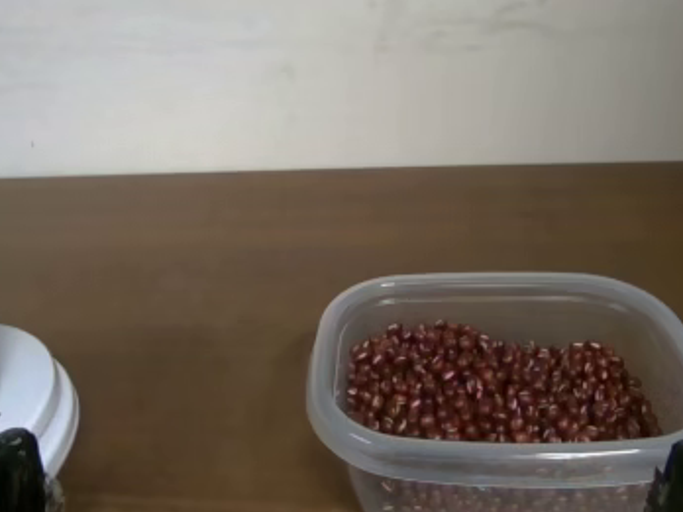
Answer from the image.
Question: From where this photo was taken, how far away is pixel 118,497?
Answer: I'd estimate 0.306 m.

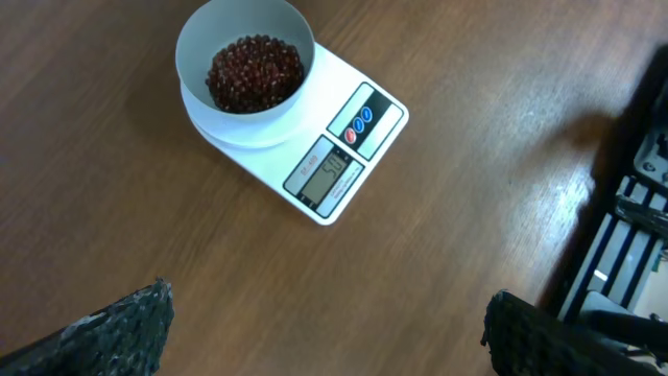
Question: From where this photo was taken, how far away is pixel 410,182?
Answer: I'd estimate 0.360 m.

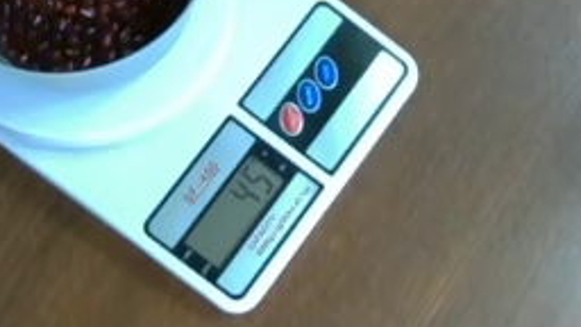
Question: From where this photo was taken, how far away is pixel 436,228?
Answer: I'd estimate 0.362 m.

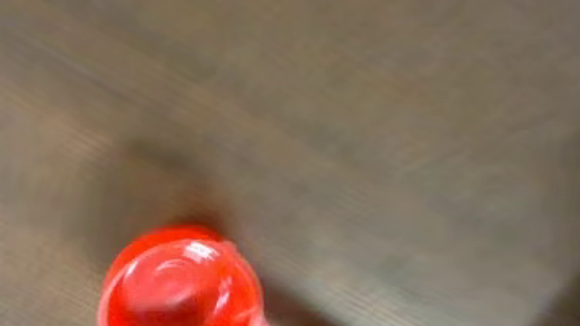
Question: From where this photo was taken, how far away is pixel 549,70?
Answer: I'd estimate 0.240 m.

